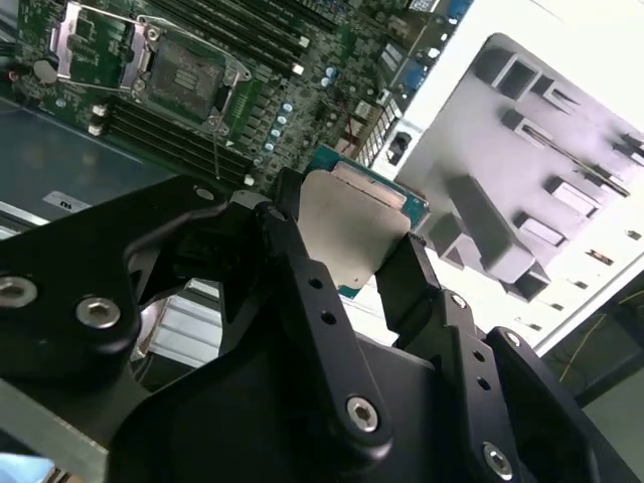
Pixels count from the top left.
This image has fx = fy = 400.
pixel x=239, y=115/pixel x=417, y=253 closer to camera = pixel x=417, y=253
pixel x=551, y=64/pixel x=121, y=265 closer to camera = pixel x=121, y=265
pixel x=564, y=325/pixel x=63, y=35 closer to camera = pixel x=63, y=35
